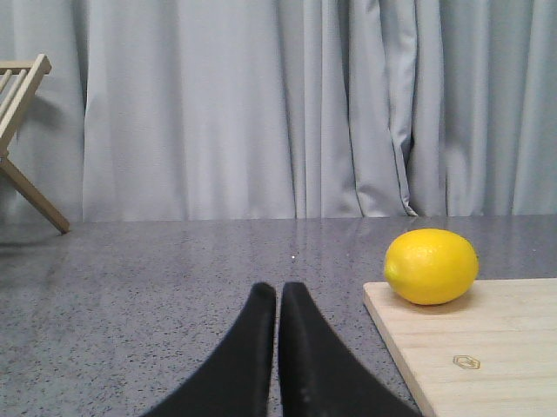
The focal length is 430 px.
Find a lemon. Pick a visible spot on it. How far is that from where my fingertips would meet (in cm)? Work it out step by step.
Where the fingertips would meet: at (277, 312), depth ≈ 11.6 cm
Lemon: at (432, 265), depth ≈ 34.9 cm
Forward = object depth − fingertip depth = 34.9 − 11.6 = 23.3 cm
Right of the fingertips ≈ 12.4 cm
Down from the fingertips ≈ 2.7 cm
Straight-line distance = √(forward² + right² + down²) = √(23.3² + 12.4² + 2.7²) = 26.5 cm
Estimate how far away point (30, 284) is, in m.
0.48
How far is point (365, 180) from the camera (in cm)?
74.2
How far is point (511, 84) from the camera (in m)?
0.73
